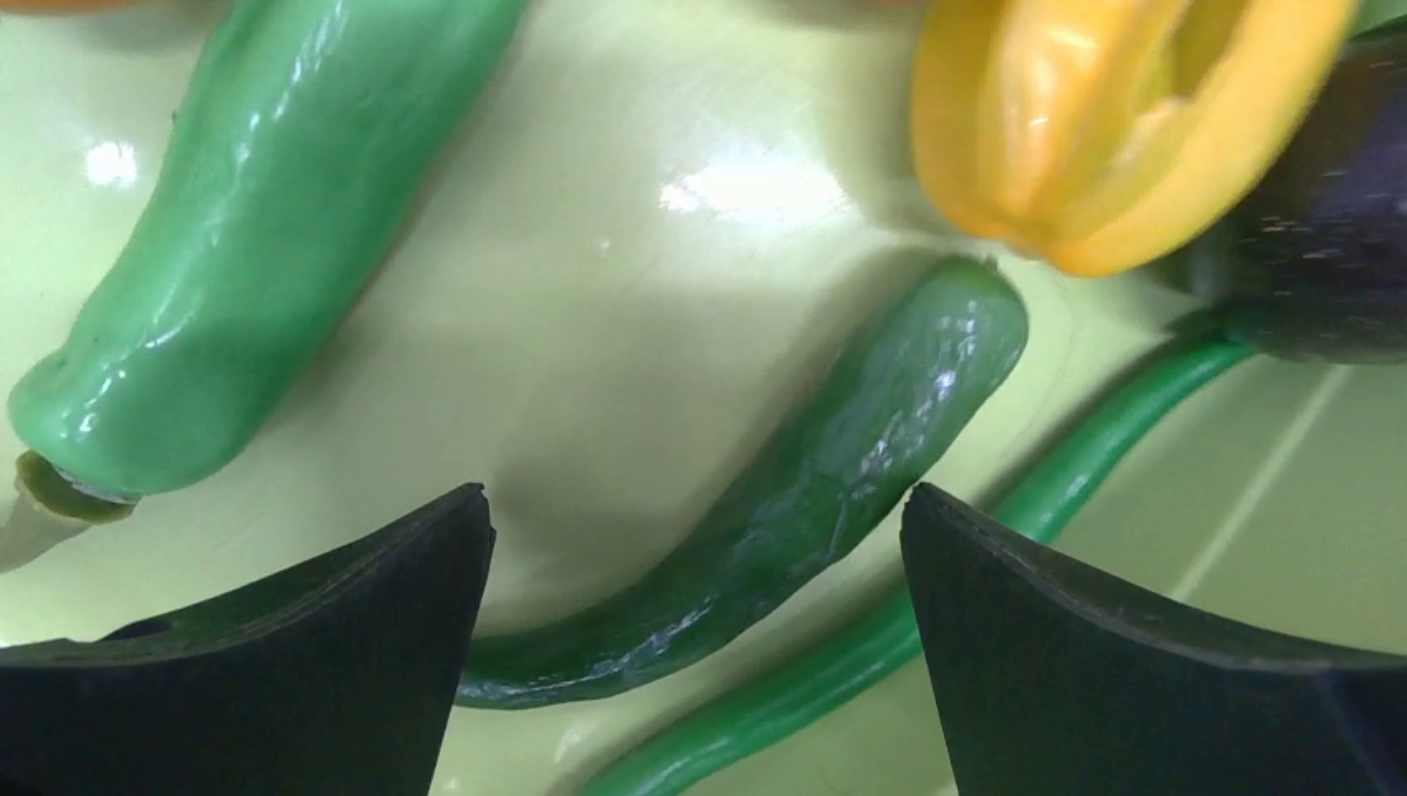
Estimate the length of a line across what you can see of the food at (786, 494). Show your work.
Physical size ≈ 13.5 cm
Endpoints: (526, 707), (1021, 304)
Size in pixels = √((1021 − 526)² + (707 − 304)²) = 638 px
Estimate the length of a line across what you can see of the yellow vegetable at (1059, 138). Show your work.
Physical size ≈ 6.0 cm
Endpoints: (913, 138), (1288, 138)
Size in pixels = 1288 − 913 = 375 px
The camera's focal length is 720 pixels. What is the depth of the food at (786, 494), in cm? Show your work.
Depth = focal length × physical size / size in pixels = 720 × 13.5 / 638 = 15.2 cm
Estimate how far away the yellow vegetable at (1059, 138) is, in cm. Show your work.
Depth = focal length × physical size / size in pixels = 720 × 6.0 / 375 = 11.5 cm
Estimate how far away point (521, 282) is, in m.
0.15
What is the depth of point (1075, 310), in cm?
17.2
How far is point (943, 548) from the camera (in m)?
0.12
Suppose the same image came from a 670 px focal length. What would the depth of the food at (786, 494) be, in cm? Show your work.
Depth = focal length × physical size / size in pixels = 670 × 13.5 / 638 = 14.2 cm
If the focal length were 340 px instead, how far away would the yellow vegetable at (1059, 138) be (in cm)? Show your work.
Depth = focal length × physical size / size in pixels = 340 × 6.0 / 375 = 5.4 cm
